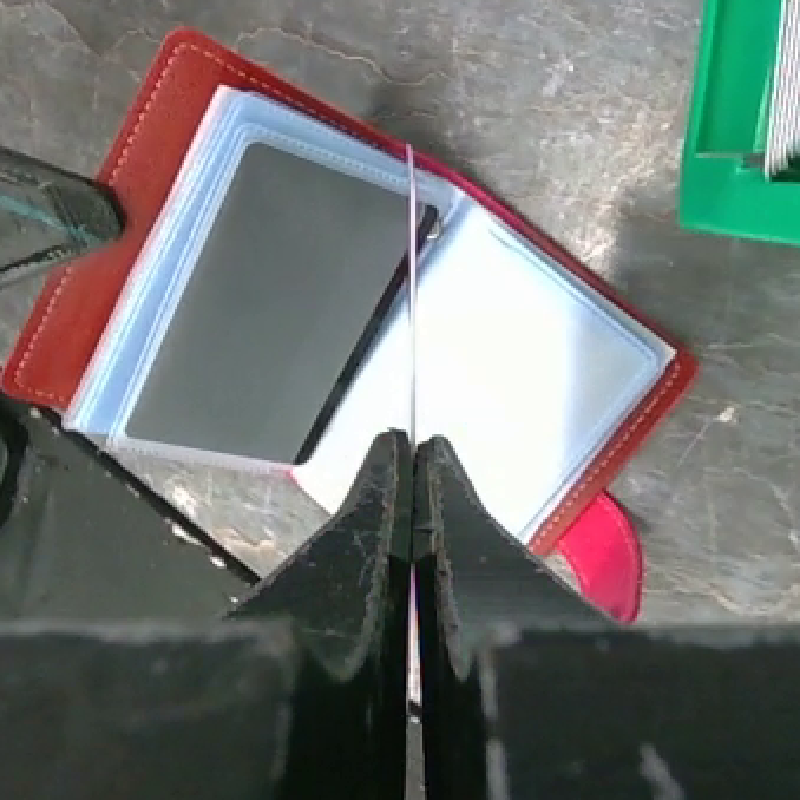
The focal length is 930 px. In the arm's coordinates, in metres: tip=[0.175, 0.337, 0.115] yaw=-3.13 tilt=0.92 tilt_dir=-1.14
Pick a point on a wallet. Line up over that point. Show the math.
Wallet: at (237, 333)
Going straight down, the gripper lands at: (588, 397)
Gap right in the picture ≈ -0.074 m
Gap up in the picture ≈ 0.017 m
Picture right, in the arm's axes = (cos(yaw), sin(yaw)) = (cos(-3.13), sin(-3.13)) = (-1.000, -0.012)
Picture up, in the arm's axes = (-sin(yaw), cos(yaw)) = (0.012, -1.000)
Move = gap right · picture right + gap up · picture up = -0.074 · (-1.000, -0.012) + 0.017 · (0.012, -1.000) = (0.074, -0.016) m
New position = tip + move = (0.175, 0.337) + (0.074, -0.016) = (0.249, 0.321) m
Distance to move = √(0.074² + (-0.016)²) = 0.076 m
Already lined up (within 0.02 m)? 0.076 ≥ 0.02, so no
